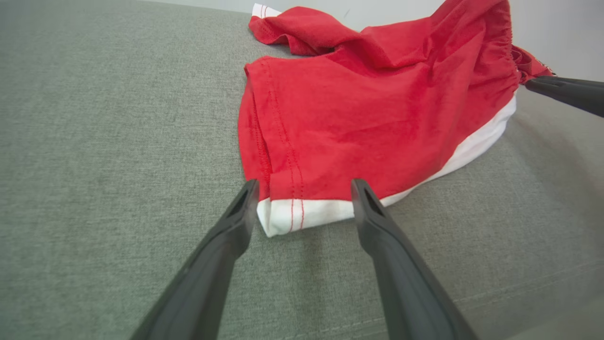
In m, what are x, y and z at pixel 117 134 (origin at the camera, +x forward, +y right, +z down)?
(0.138, -0.111, -0.017)

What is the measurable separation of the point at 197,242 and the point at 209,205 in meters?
0.02

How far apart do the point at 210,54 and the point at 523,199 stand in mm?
287

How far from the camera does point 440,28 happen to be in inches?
9.18

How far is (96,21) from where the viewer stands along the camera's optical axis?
0.23 m

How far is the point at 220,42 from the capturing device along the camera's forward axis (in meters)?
0.23

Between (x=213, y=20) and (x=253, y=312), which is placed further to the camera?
(x=213, y=20)

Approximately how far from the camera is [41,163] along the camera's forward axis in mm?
119

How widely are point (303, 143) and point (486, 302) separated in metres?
0.14

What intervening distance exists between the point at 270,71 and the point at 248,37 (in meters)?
0.10

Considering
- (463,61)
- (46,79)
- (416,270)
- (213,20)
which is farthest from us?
(213,20)

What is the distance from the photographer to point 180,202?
12.1cm

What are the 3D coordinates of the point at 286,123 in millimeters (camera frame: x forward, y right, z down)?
(160, -9, -27)

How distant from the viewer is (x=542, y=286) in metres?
0.14

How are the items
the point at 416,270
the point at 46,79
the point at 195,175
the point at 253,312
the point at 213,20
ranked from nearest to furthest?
the point at 416,270, the point at 253,312, the point at 195,175, the point at 46,79, the point at 213,20

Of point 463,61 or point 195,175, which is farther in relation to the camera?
point 463,61

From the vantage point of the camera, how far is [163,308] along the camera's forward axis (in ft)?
0.18

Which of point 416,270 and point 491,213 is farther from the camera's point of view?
point 491,213

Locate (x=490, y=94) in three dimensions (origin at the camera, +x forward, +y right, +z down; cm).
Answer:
(20.3, 17.5, -6.2)

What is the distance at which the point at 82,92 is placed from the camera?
0.15 meters

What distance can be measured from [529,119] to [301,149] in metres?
0.28

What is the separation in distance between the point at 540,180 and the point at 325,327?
220mm

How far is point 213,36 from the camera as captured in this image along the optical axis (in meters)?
0.23
